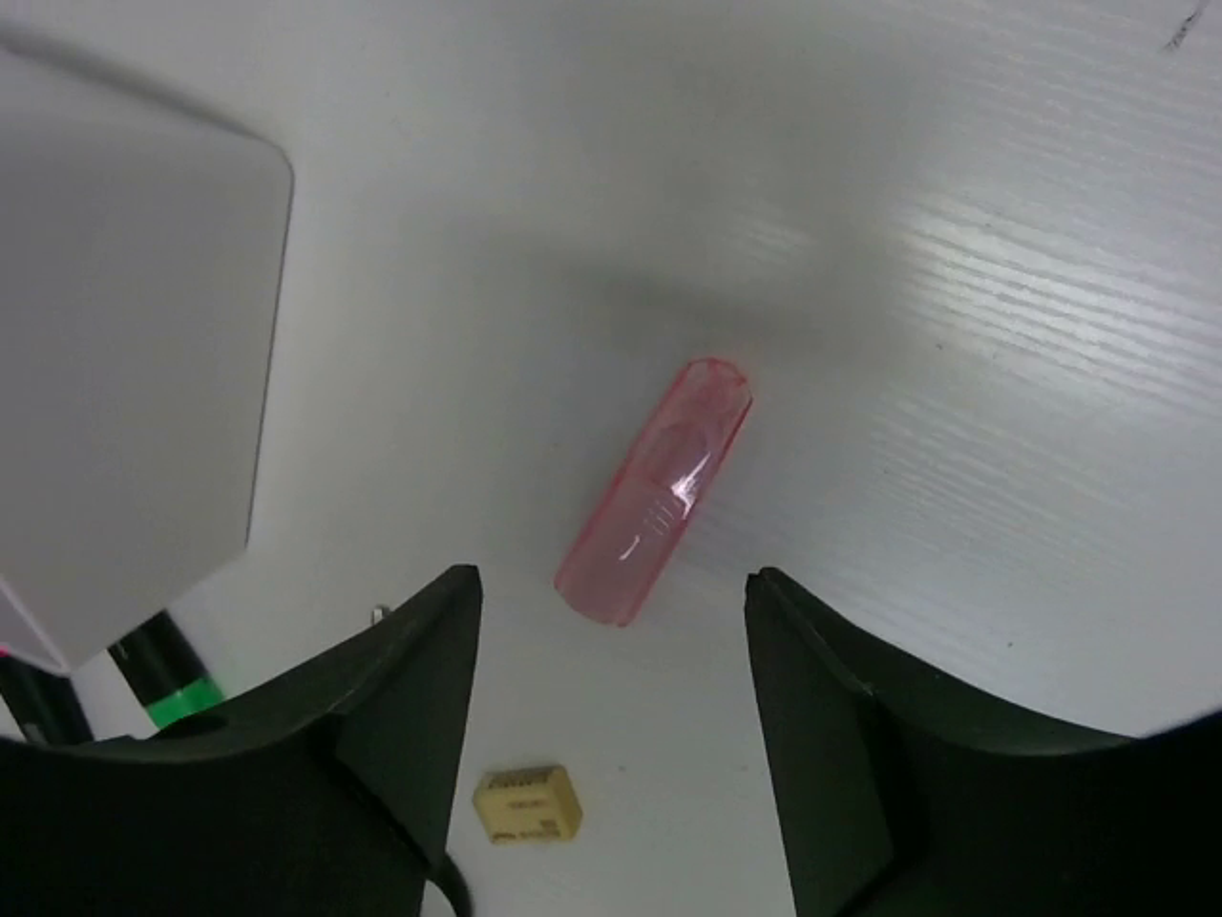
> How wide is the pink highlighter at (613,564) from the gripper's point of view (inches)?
0.9 inches.
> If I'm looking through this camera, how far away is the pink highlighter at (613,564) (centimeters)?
21.4 centimeters.
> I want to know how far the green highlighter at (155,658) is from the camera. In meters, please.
0.278 meters.
